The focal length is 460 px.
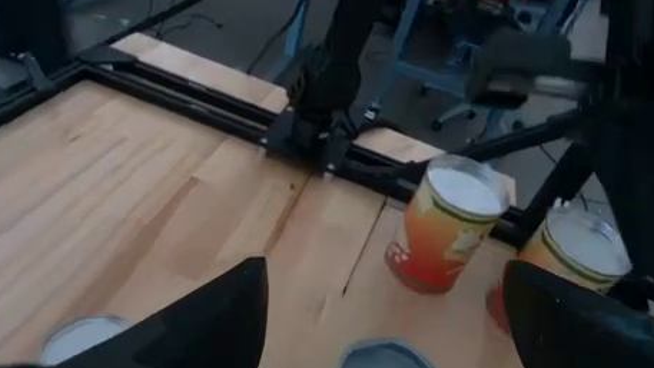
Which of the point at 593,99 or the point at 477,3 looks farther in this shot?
the point at 477,3

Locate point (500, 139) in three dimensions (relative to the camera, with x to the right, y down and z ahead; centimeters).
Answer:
(24.4, -6.2, 64.2)

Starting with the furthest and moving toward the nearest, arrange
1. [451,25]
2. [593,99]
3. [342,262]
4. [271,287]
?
[451,25] → [342,262] → [271,287] → [593,99]

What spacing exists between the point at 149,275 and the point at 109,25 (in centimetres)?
272.4

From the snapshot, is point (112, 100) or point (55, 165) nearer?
point (55, 165)

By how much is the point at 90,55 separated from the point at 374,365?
0.739m

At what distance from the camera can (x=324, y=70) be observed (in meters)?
0.601

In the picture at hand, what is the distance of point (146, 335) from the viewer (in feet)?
0.221

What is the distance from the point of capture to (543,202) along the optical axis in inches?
25.85

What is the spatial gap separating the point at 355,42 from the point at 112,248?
0.373 meters

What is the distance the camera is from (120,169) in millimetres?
633

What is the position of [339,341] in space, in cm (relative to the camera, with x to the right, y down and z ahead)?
(1.5, 17.5, 50.8)

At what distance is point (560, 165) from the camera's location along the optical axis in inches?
24.67

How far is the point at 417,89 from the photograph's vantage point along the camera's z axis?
119.68 inches

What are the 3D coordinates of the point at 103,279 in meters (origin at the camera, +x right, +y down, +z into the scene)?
(-0.237, 0.103, 0.501)

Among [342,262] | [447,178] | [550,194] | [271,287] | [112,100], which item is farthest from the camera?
[112,100]

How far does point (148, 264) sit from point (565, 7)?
230.5cm

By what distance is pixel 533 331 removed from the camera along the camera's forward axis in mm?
90

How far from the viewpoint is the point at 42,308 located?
0.460m

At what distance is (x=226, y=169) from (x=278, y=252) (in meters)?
0.167

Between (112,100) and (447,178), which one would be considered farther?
(112,100)

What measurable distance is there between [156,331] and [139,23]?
10.480ft

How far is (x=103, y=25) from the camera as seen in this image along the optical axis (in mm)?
2790
